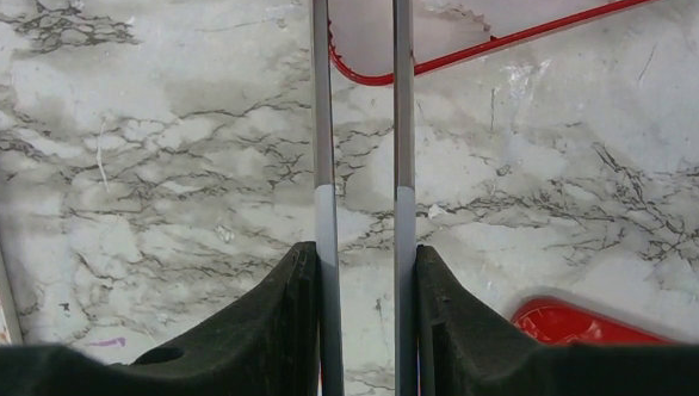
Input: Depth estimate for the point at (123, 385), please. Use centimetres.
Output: About 4.2 cm.
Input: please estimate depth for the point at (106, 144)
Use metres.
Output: 0.306 m, roughly.
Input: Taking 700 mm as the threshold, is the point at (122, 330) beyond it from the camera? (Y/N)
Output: N
